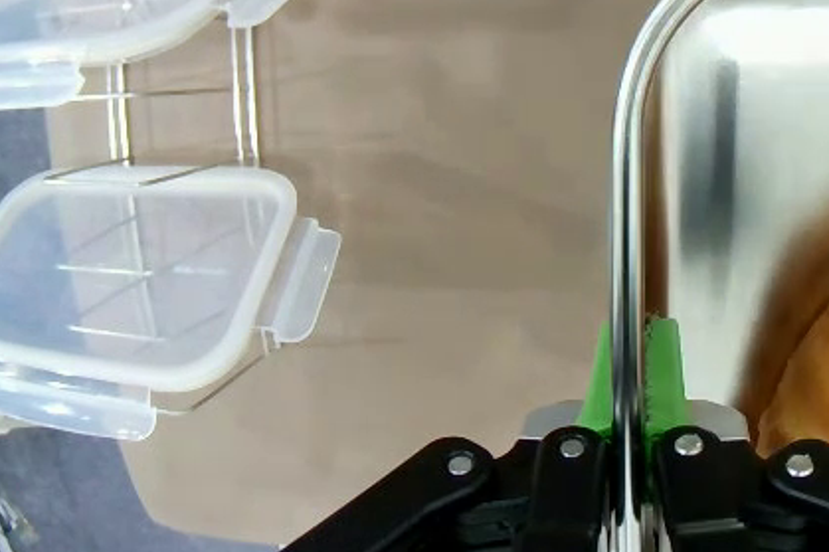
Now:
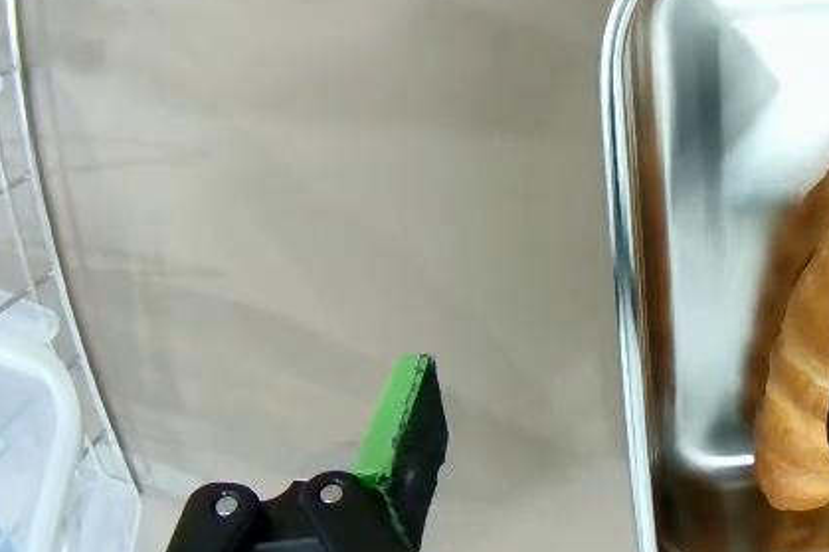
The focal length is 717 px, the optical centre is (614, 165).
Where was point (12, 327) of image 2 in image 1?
[233, 172]
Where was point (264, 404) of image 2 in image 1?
[400, 229]
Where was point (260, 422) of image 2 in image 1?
[395, 245]
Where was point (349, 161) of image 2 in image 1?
[470, 53]
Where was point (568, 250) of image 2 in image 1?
[591, 93]
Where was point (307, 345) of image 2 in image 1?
[436, 176]
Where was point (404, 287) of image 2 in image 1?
[499, 126]
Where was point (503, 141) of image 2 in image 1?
[553, 34]
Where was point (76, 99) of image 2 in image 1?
[291, 36]
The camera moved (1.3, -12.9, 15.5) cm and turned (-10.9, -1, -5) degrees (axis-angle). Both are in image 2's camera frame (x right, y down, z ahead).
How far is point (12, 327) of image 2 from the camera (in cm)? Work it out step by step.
Match in image 1: (233, 172)
Lens distortion: too large to triangulate
Estimated depth ~ 17.1 cm
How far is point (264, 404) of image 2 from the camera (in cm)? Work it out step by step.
Match in image 1: (400, 229)
Lens distortion: too large to triangulate
Estimated depth ~ 21.8 cm
